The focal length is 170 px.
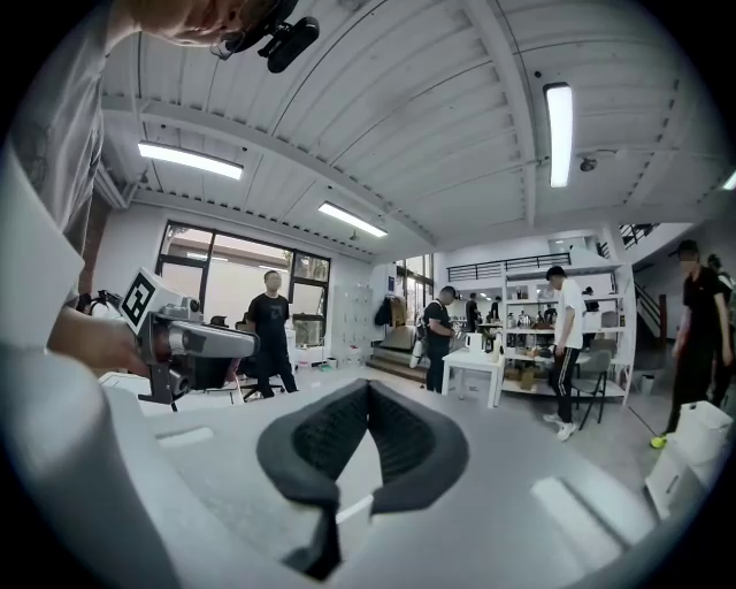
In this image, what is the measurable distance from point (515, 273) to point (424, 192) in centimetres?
176.6

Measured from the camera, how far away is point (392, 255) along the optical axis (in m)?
4.493

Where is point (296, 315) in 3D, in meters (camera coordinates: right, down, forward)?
(-1.681, 0.509, 3.734)

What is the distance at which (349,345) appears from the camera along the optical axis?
147.37 inches

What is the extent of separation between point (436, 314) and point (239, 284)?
11.557 ft

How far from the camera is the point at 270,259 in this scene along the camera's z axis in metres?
3.393

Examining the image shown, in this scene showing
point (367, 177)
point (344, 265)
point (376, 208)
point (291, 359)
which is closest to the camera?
point (367, 177)

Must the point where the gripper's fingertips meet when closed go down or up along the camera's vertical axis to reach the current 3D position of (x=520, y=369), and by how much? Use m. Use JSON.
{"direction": "down", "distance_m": 1.226}

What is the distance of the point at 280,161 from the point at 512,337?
568.0 cm

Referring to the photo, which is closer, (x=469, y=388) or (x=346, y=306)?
(x=469, y=388)

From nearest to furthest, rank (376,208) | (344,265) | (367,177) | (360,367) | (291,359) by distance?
(367,177) < (376,208) < (291,359) < (360,367) < (344,265)

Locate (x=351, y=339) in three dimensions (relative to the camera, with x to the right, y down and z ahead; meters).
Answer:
(-0.427, 1.046, 3.797)

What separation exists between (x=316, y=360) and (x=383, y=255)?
3156 millimetres

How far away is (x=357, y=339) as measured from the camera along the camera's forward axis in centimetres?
391.1

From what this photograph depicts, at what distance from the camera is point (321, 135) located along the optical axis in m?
1.341

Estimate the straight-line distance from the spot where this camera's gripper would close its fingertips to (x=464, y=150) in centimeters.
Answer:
227.3

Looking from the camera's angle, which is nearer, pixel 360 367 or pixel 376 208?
pixel 376 208

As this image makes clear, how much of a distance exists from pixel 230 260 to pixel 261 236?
30.64 inches

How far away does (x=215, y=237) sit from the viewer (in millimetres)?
2563

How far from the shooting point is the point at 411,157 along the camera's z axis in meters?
1.614

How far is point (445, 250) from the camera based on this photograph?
353.0 centimetres

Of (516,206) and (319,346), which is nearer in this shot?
(516,206)

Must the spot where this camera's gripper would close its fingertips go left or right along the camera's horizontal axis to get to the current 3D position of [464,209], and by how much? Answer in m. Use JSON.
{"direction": "right", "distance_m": 1.542}

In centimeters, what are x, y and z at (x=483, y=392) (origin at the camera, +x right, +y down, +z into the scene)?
(167.7, 147.7, 209.8)

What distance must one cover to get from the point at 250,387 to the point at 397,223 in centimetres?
334.5

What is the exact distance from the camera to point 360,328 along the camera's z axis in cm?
401.3

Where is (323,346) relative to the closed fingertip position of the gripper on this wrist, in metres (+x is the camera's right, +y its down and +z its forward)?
(-1.099, 1.218, 3.835)
